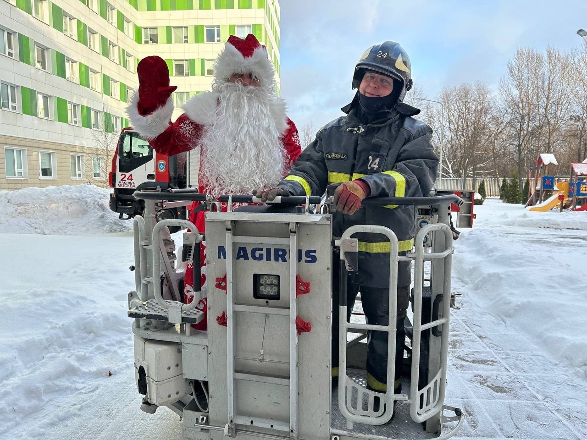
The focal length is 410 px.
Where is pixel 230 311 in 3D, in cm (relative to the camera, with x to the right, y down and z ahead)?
(-28, 41, 183)

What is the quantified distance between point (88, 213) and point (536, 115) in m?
31.8

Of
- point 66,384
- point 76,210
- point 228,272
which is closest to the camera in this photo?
point 228,272

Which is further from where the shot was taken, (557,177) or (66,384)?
(557,177)

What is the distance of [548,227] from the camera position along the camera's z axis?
13797mm

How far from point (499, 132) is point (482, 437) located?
121 feet

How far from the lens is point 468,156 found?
1335 inches

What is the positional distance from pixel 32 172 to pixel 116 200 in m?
13.0

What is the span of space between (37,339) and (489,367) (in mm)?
3808

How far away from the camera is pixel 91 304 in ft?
14.6

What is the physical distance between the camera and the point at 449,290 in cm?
204

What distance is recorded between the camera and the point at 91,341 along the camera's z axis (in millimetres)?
3686

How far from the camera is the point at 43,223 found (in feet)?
38.4

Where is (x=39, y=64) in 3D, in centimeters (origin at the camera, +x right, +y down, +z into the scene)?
(-1334, -816, 2159)

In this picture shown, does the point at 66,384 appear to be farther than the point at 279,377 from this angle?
Yes

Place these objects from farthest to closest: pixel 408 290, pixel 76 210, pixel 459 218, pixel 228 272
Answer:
pixel 76 210, pixel 459 218, pixel 408 290, pixel 228 272

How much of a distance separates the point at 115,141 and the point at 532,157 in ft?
105

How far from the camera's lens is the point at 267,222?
1.78 m

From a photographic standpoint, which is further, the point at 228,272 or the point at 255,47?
the point at 255,47

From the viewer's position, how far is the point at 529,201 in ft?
72.7

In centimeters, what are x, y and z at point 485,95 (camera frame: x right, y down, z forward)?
(1611, -1049, 3450)

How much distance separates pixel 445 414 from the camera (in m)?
2.86

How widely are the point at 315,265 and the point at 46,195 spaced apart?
1370 cm
